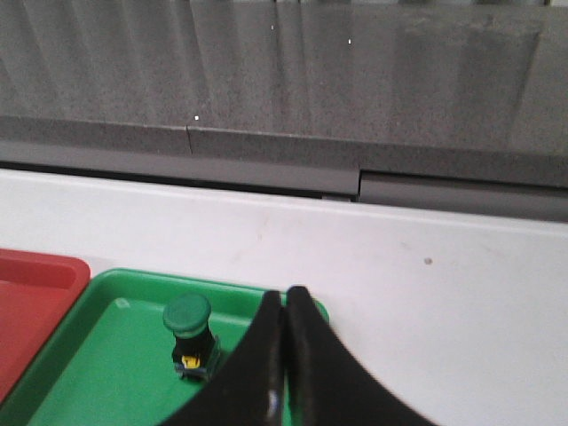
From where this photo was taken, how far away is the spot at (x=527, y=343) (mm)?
Around 409 mm
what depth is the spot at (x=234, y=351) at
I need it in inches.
Around 3.3 in
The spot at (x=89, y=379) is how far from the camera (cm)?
Around 39.5 cm
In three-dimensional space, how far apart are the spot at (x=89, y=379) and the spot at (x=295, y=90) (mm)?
Around 449 mm
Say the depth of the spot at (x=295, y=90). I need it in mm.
Around 640 mm
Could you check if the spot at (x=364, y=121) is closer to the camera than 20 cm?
No
